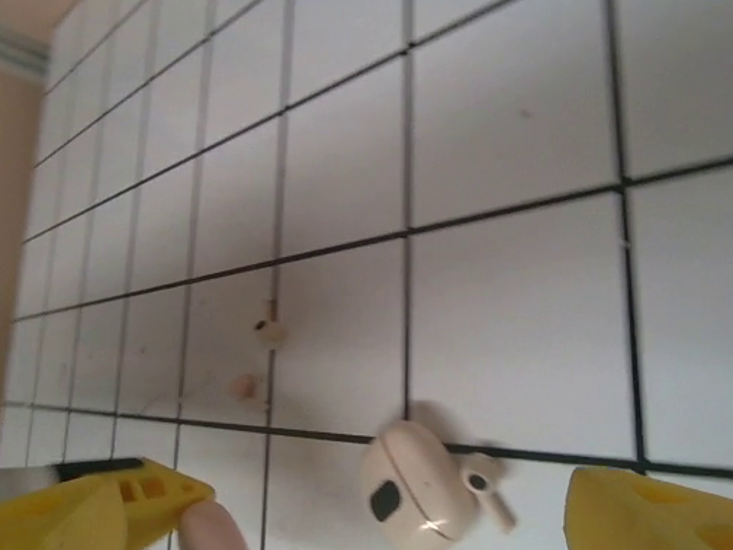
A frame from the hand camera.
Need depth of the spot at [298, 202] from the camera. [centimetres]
~34.4 centimetres.

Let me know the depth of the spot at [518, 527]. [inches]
~8.7 inches.

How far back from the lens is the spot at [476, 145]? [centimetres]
~26.5 centimetres.

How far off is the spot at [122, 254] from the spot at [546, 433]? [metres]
~0.405 metres.

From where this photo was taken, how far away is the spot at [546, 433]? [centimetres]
~22.1 centimetres.

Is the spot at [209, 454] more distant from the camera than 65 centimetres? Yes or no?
No.

